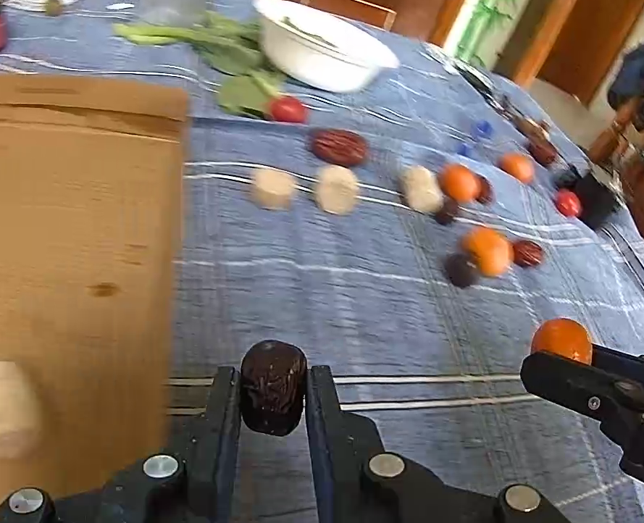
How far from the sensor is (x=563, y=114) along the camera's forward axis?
11.703 ft

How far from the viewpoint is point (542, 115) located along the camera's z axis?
0.637 m

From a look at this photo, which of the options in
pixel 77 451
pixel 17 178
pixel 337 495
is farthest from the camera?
pixel 17 178

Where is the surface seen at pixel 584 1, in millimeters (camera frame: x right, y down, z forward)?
(2807, -2640, 3439)

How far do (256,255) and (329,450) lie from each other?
0.574 feet

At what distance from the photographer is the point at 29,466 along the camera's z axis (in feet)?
0.436

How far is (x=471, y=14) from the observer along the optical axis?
1012mm

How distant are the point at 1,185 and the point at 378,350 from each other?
24.1 centimetres

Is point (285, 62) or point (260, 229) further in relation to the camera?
point (285, 62)

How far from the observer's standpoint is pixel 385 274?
276mm

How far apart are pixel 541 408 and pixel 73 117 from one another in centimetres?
36.6

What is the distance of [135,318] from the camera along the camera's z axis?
19.6 cm

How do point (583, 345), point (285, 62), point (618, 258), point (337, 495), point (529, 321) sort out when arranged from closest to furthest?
1. point (337, 495)
2. point (583, 345)
3. point (529, 321)
4. point (285, 62)
5. point (618, 258)

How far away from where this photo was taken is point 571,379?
0.148 metres

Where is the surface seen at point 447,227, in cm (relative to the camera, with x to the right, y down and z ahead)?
(9.8, -2.6, 33.6)

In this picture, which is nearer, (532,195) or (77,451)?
(77,451)

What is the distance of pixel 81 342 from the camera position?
0.579 feet

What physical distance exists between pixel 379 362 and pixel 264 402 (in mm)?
131

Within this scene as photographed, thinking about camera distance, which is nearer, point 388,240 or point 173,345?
point 173,345

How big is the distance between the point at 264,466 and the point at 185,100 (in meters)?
0.226

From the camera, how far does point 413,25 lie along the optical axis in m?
0.937

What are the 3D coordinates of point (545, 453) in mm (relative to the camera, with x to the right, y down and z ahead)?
(136, 113, 225)

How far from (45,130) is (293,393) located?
0.264 meters
